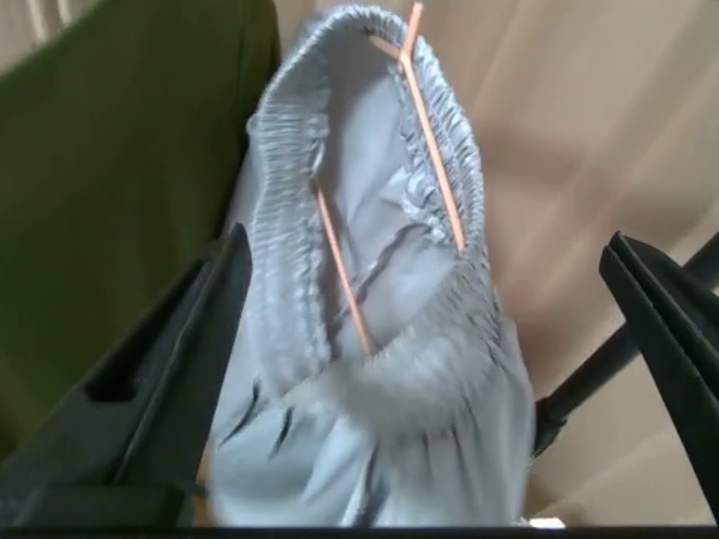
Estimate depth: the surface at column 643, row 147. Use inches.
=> 17.5 in
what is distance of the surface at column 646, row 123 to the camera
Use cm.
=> 42.9 cm
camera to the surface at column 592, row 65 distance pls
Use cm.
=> 40.9 cm
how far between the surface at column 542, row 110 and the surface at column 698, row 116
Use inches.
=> 5.2 in
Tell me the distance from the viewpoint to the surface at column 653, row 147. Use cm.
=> 44.2 cm
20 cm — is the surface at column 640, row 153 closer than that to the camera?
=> nope
